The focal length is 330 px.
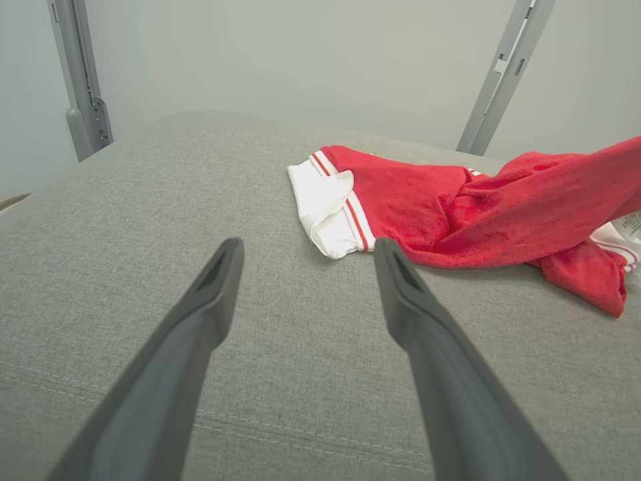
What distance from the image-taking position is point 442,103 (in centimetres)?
79.1

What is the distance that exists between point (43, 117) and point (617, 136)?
1323mm

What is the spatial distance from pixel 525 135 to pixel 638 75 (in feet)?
0.818

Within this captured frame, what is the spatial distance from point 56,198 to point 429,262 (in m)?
0.347

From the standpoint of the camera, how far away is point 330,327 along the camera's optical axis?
230mm

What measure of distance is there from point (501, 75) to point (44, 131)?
1022 mm

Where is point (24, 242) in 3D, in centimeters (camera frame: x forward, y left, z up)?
(24.0, 23.7, -0.2)

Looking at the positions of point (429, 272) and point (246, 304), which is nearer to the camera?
point (246, 304)

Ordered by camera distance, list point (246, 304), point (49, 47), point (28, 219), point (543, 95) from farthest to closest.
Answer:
1. point (543, 95)
2. point (49, 47)
3. point (28, 219)
4. point (246, 304)

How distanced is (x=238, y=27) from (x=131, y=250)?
0.692 metres

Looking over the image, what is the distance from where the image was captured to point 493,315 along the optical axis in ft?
0.849

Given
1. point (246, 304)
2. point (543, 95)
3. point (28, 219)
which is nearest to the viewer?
point (246, 304)

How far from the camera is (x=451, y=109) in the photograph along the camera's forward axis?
797 millimetres

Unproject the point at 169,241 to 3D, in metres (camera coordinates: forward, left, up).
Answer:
(0.259, 0.124, -0.001)

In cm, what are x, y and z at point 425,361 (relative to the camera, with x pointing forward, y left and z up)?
(7.2, -2.2, -2.6)

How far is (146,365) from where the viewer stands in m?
0.062

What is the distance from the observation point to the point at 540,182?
0.262 metres

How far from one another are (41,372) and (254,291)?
143mm

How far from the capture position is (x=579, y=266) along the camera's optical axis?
0.273 m

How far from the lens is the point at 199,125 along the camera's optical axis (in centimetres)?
46.5

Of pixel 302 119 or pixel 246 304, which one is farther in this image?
pixel 302 119

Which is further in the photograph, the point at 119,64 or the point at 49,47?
the point at 119,64

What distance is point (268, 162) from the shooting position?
14.99 inches
